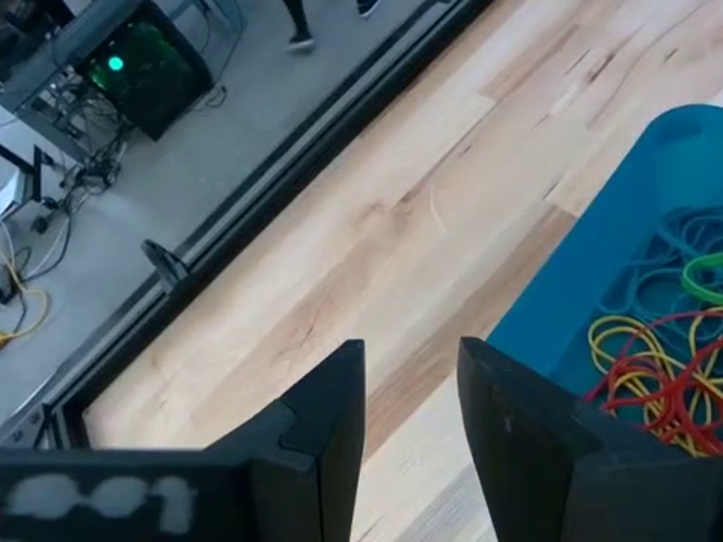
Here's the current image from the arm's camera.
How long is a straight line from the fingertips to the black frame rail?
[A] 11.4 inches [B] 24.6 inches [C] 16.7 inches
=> [C]
